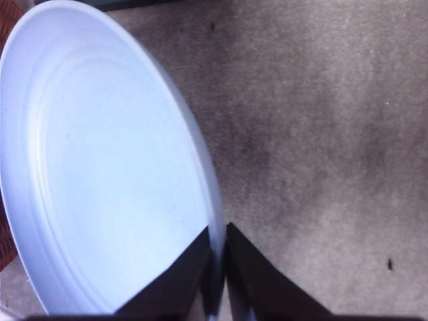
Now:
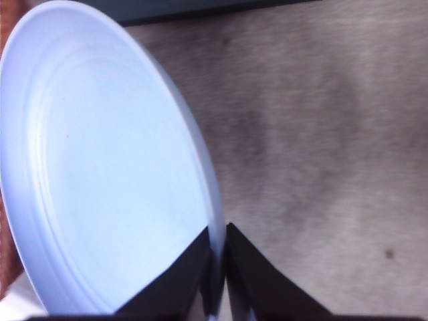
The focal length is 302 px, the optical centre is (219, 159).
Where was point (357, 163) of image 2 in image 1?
[354, 163]
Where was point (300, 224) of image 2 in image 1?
[291, 230]
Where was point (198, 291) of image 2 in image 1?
on the gripper
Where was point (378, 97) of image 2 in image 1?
[379, 89]
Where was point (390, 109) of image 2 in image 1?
[392, 102]
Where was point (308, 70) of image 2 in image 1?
[301, 58]
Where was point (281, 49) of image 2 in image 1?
[271, 34]
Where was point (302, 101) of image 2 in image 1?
[294, 93]
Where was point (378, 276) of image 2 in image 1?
[377, 289]
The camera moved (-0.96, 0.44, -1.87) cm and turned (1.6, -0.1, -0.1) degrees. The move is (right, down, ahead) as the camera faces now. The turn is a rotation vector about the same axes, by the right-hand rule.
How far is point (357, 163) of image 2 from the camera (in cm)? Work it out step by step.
In image 1: (354, 163)
Lens distortion: small
With the camera's turn undone = (354, 163) rotated by (-1.6, 0.1, 0.1) degrees = (355, 172)
Disparity in y = 172 - 163 = 9 px, too small to triangulate
Estimated depth ≈ 17.2 cm
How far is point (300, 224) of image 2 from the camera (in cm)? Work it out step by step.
In image 1: (291, 230)
Lens distortion: small
With the camera's turn undone = (291, 230) rotated by (-1.6, 0.1, 0.1) degrees = (292, 239)
Disparity in y = 239 - 224 = 15 px
Pixels from centre = 239 - 159 = 80 px
Depth = (focal length × move down - pixels from centre × move ahead) / disparity = (302 × 0.44 - 80 × (-1.87)) / 15 = (132.88 - (-149.6)) / 15 = 282.48 / 15 = 18.8 cm
